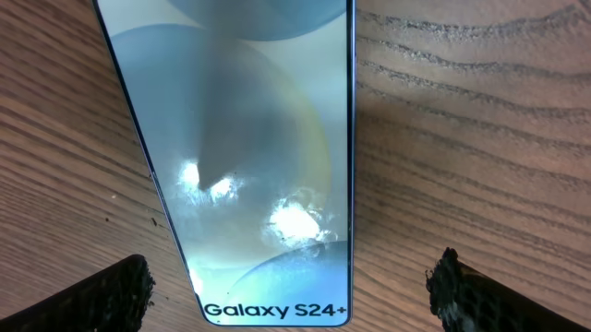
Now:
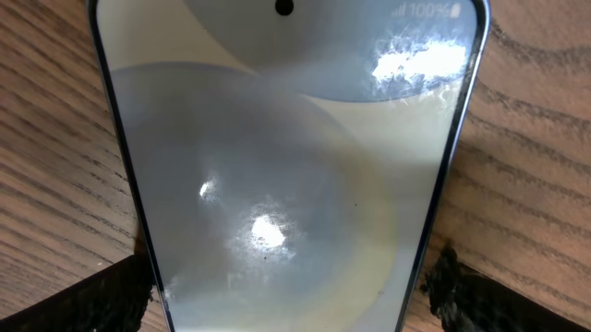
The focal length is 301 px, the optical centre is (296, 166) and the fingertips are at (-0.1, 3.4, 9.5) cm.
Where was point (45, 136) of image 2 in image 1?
[60, 97]
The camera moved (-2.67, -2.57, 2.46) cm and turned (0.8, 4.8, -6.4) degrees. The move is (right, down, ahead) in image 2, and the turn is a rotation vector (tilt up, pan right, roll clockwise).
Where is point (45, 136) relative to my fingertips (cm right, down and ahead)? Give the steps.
Same point in image 1: (60, 97)
Lens distortion: small
Without the rotation = (60, 97) rotated by (-0.8, -4.8, 6.4) degrees = (27, 67)
Shift in y = 67 - 136 = -69 px
Pixels from centre = 67 - 166 = -99 px
Depth = (focal length · move down - pixels from centre · move ahead) / shift = (301 · (-2.57) - (-99) · 2.46) / (-69) = (-773.57 - (-243.54)) / (-69) = -530.03 / (-69) = 7.7 cm
Right of the camera = (x - centre x) · depth / focal length = (45 - 296) · 7.7 / 301 = -6.4 cm
Down from the camera = (y - centre y) · depth / focal length = (136 - 166) · 7.7 / 301 = -0.8 cm
From the fingertips = (right, down, depth) - fingertips = (-6.4, -0.8, 7.7) - (-0.1, 3.4, 9.5) = (-6.3, -4.2, -1.8) cm
If I closed now, would that point be between the fingertips? no
